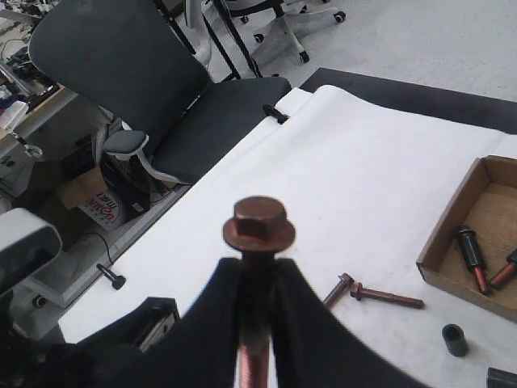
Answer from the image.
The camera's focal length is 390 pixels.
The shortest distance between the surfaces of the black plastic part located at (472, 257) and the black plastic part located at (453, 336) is 68 millimetres.
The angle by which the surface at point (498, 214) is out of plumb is 89°.
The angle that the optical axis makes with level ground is 41°.
